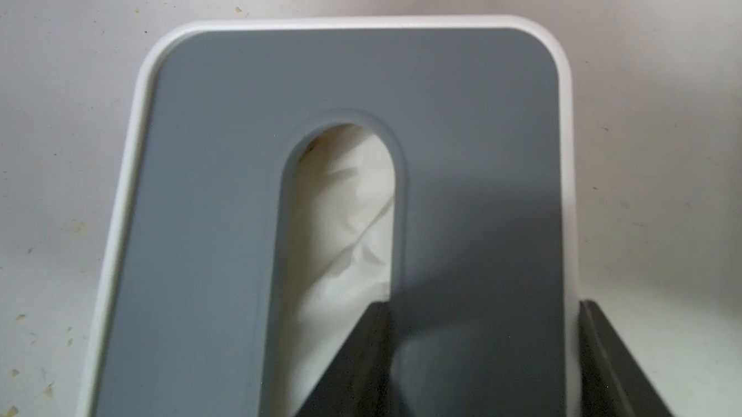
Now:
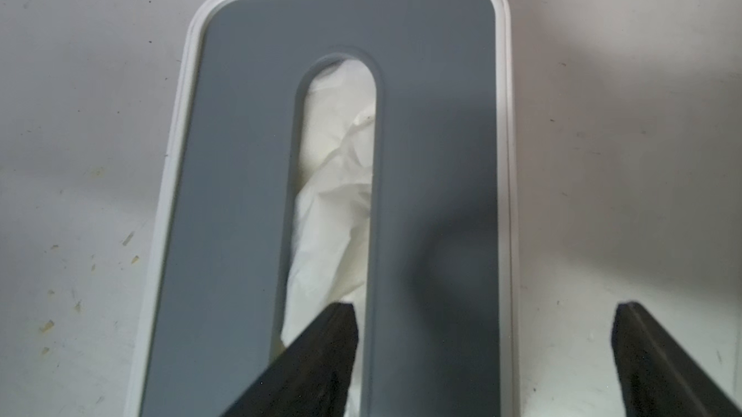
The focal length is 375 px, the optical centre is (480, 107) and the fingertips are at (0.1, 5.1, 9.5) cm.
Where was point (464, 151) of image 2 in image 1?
[518, 250]
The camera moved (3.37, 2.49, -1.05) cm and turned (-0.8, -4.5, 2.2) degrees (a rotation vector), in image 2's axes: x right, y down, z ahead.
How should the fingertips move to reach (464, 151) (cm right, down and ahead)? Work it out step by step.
Same point in image 1: (518, 250)
Lens distortion: small
Without the rotation = (518, 250) rotated by (0.8, 4.5, -2.2) degrees = (553, 244)
Parallax in y = 244 - 151 = 93 px
Pixels from centre = 244 - 107 = 137 px
Depth = (focal length * move down - pixels from centre * move ahead) / parallax = (375 * 2.49 - 137 * (-1.05)) / 93 = (933.75 - (-143.85)) / 93 = 1077.6 / 93 = 11.6 cm
Right of the camera = (x - centre x) * depth / focal length = (464 - 480) * 11.6 / 375 = -0.5 cm
Down from the camera = (y - centre y) * depth / focal length = (151 - 107) * 11.6 / 375 = 1.4 cm
From the fingertips = (right, down, depth) - fingertips = (-0.5, 1.4, 11.6) - (0.1, 5.1, 9.5) = (-0.6, -3.7, 2.1) cm
Between the fingers? no
